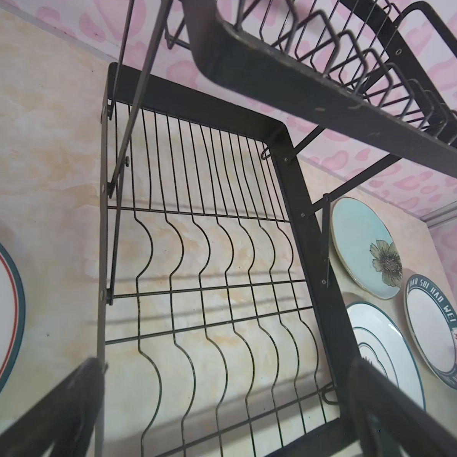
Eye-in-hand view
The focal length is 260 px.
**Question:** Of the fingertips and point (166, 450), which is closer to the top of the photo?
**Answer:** the fingertips

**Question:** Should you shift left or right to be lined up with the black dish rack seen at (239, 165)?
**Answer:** right

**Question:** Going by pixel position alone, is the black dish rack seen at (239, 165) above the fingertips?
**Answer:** yes

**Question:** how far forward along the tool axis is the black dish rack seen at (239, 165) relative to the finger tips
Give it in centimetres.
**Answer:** 37

